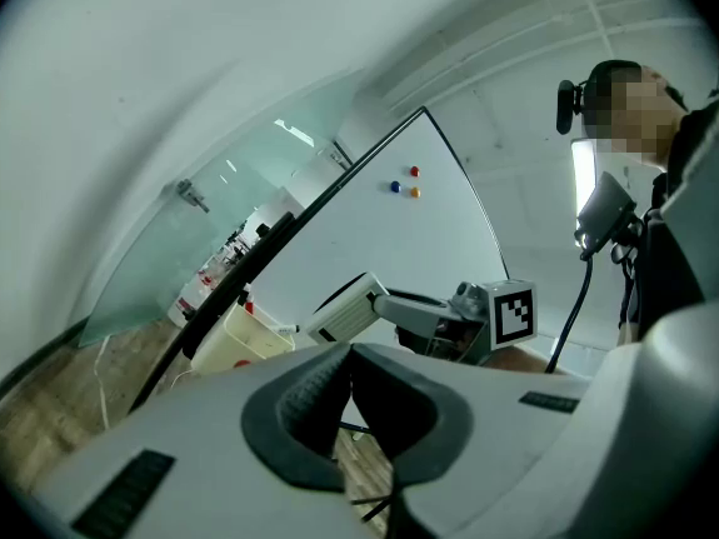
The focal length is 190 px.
teleop here, will the eraser at pixel <346, 309> fit between the pads at 13 centimetres open? -> yes
Depth reading at the whiteboard at pixel <377, 236> in centimetres? Don't use digits. -> forty-two centimetres
depth from camera for the eraser at pixel <346, 309>
[centimetres] Don't use digits. -> twenty-two centimetres
real length of the eraser at pixel <346, 309> in centimetres? Don't use digits. -> eleven centimetres
